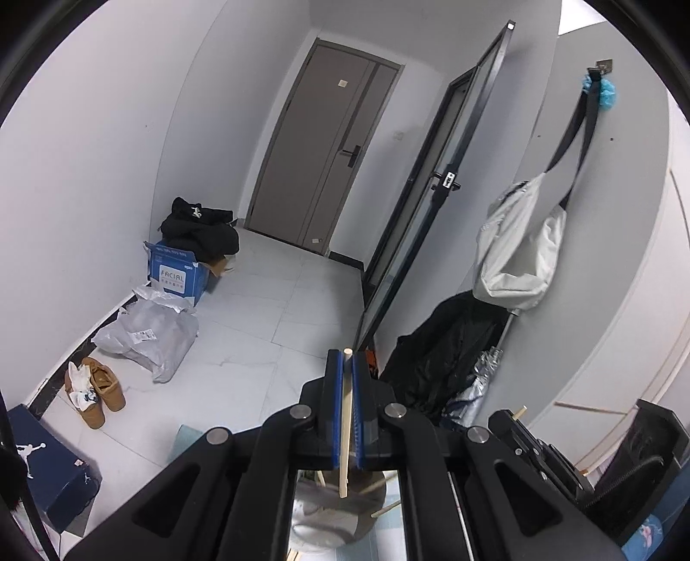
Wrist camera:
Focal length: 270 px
Of the spot at 415,298 and the spot at 534,125, the shallower in depth is the spot at 534,125.
Depth-wise, the spot at 252,162 exceeds the spot at 564,303 by 1.7 m.
The picture puts the spot at 324,212 at a depth of 2.4 m.
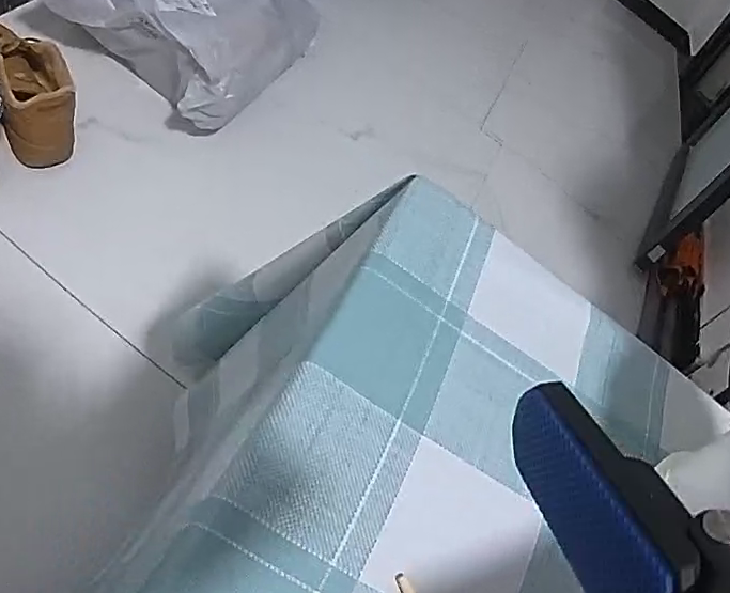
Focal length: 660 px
Of the spot at 715,348 and the spot at 462,79, the shallower in depth is the spot at 715,348.
Depth-wise, the spot at 188,129 exceeds the spot at 247,540 by 0.7 m.
The picture puts the spot at 71,41 at a depth of 0.9 m.
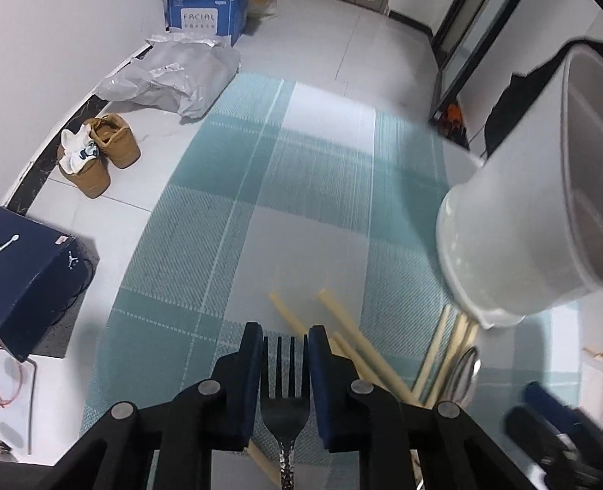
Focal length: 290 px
Of the spot at 460,179 and the spot at 240,300, the shallower in depth is the spot at 240,300.
Depth-wise, the spot at 385,55 exceeds the spot at 50,351 by 0.9 m.
The picture puts the spot at 47,180 at a depth of 0.6 m.
